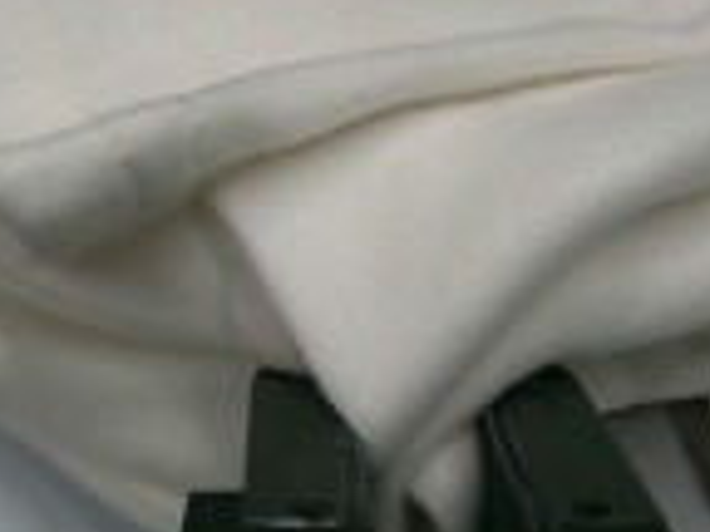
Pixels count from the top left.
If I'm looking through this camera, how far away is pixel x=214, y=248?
0.101 m
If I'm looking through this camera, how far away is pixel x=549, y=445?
0.085 m
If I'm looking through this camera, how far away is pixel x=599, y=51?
0.101 m
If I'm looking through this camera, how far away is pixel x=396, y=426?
0.090 m
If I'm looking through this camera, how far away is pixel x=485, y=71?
0.099 m
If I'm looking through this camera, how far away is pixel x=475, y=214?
0.093 m
